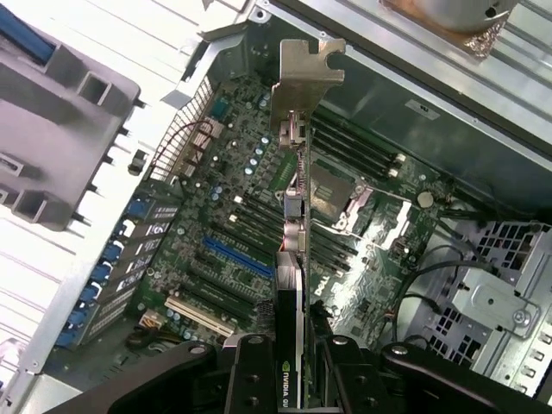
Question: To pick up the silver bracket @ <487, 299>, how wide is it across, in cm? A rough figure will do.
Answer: 5 cm

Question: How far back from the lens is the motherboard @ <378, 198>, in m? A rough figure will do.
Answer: 0.41 m

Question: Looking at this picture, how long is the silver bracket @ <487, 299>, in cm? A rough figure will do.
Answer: 8 cm

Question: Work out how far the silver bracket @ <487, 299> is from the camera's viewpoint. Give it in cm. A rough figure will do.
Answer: 33 cm

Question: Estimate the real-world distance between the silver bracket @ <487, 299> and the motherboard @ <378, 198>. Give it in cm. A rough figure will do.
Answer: 15 cm

